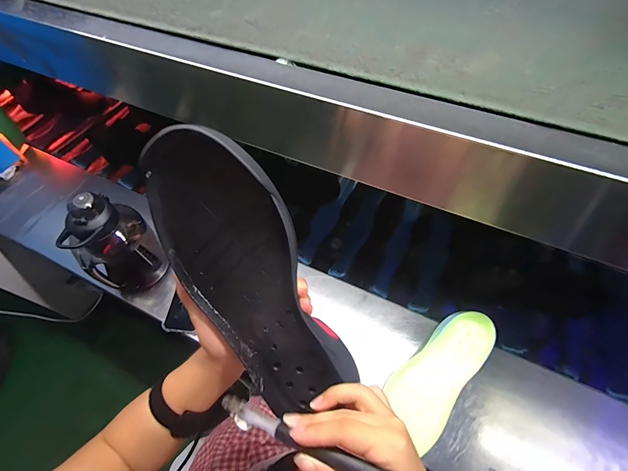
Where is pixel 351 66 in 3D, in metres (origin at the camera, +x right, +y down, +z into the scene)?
(0.040, -0.185, 0.332)

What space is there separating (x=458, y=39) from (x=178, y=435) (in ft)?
1.838

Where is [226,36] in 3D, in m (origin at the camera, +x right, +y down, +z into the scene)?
(-0.111, -0.249, 0.375)

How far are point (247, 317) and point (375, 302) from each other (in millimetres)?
390

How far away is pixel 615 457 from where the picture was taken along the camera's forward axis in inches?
19.30

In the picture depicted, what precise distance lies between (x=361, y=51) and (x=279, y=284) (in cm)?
28.1

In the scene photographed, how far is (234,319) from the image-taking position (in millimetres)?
283

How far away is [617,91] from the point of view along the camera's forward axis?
31.3 centimetres

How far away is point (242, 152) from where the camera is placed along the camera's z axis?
22.9 cm

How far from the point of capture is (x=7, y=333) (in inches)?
50.17

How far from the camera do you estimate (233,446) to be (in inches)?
17.36

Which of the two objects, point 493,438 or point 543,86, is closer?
point 543,86

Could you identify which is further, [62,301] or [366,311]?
[62,301]

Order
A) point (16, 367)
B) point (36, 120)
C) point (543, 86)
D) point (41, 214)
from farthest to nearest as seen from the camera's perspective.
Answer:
point (16, 367)
point (36, 120)
point (41, 214)
point (543, 86)

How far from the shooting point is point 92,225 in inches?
19.07

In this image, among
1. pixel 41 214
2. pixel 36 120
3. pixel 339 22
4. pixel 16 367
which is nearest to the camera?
pixel 339 22

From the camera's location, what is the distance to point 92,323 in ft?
4.177

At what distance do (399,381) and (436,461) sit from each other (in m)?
0.120

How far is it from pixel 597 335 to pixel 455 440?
421mm

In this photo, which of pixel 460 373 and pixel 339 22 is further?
pixel 460 373

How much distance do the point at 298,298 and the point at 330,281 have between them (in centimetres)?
38.1

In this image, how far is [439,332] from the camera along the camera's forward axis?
22.35 inches

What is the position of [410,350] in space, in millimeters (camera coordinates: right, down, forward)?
(178, 215, 564)
